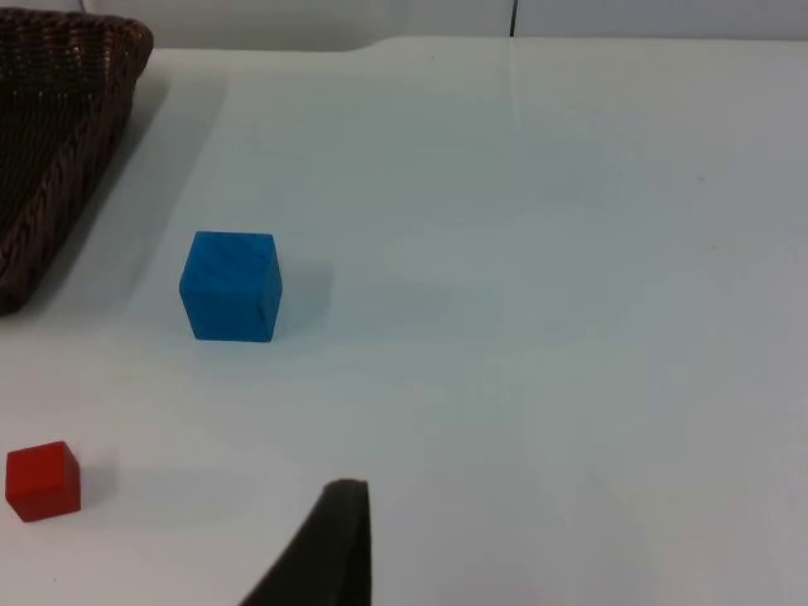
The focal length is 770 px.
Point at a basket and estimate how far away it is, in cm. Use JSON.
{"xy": [48, 139], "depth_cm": 60.5}
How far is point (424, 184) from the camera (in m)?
0.598
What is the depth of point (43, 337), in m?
0.497
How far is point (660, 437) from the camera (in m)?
0.453
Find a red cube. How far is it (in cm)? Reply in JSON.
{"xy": [42, 481], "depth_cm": 40.0}
